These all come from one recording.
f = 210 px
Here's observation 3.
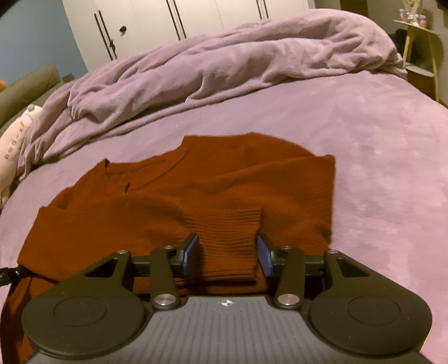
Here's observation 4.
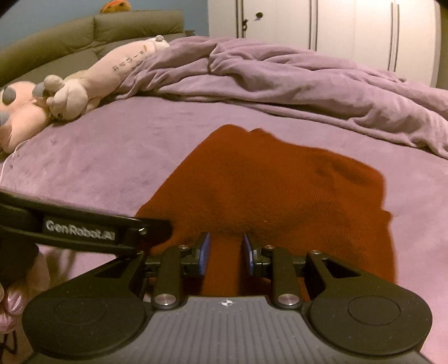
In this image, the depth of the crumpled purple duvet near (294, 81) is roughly 45.3 cm.
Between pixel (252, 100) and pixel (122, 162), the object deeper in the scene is pixel (252, 100).
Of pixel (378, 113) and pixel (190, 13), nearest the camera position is pixel (378, 113).
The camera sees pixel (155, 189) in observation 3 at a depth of 23.6 cm.
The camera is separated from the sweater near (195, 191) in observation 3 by 22.6 cm.
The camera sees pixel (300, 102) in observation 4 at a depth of 46.1 cm.
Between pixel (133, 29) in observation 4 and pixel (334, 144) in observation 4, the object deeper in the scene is pixel (133, 29) in observation 4.
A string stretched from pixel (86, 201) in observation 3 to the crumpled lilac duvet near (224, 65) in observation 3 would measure 39.7 cm.
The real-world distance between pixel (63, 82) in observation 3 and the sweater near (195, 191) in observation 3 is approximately 213.0 cm.
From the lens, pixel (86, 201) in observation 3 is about 29.0 cm away.
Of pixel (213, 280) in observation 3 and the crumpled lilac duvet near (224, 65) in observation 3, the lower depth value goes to pixel (213, 280) in observation 3.
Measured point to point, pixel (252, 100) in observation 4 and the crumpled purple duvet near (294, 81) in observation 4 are 12.2 cm apart.
